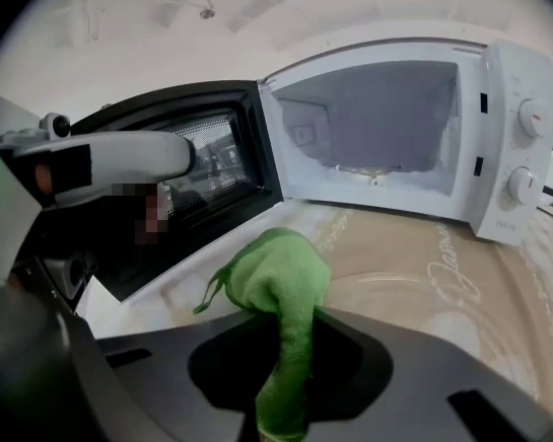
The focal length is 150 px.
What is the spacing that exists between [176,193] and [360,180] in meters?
0.333

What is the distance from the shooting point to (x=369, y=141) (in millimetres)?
350

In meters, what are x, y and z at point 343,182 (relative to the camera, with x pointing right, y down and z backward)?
(0.127, -0.075, -0.274)

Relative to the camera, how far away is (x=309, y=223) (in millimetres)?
263

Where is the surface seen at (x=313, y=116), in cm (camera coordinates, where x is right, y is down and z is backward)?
(9.5, -29.4, -37.5)

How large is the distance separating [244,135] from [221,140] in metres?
0.041

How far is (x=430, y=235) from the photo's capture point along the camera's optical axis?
15.7 cm

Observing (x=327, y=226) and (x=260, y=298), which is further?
(x=327, y=226)

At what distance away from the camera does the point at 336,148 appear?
1.437 ft

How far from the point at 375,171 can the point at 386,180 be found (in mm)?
61

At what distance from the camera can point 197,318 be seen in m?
0.144

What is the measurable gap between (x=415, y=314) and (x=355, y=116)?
0.466 metres

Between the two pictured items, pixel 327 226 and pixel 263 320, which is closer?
pixel 263 320

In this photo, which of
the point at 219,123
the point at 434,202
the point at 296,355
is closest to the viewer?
the point at 296,355

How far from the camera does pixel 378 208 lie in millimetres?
250

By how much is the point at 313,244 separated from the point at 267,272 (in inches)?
5.10

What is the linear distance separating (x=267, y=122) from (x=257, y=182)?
0.117 m

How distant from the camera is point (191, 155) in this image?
0.085 metres

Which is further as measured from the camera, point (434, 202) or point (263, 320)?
point (434, 202)

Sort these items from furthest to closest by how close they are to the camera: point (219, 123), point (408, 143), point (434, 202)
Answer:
point (408, 143) → point (219, 123) → point (434, 202)

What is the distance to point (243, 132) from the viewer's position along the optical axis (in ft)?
0.827

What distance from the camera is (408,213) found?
0.215 m

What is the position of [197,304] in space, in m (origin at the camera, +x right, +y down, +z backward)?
(-0.098, 0.099, -0.162)
